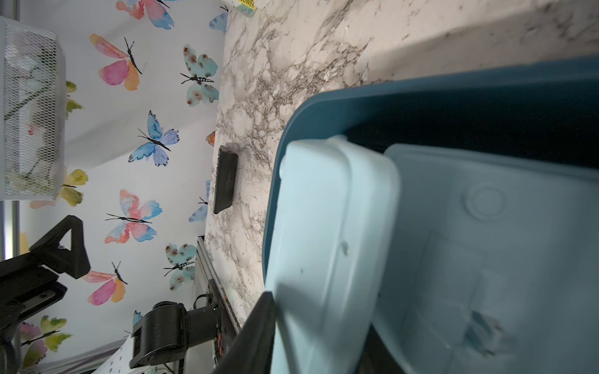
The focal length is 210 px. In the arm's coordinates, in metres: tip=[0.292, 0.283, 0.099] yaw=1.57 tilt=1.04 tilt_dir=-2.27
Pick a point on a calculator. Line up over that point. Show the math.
Calculator: at (226, 180)
Where the gripper would land: (302, 305)
Offset right in the image ≈ -0.345 m
Offset up in the image ≈ 0.099 m
Image right, in the arm's axes = (cos(yaw), sin(yaw)) = (cos(1.57), sin(1.57)) = (0.001, 1.000)
Image up, in the arm's axes = (-sin(yaw), cos(yaw)) = (-1.000, 0.001)
Move = offset right * image right + offset up * image up = -0.345 * (0.001, 1.000) + 0.099 * (-1.000, 0.001) = (-0.099, -0.345) m
Goal = tip + move = (0.292, 0.283) + (-0.099, -0.345) = (0.193, -0.062) m
Length of the move = sqrt((-0.099)^2 + (-0.345)^2) = 0.359 m
Lined up to begin with (within 0.02 m)? 0.359 >= 0.02, so no
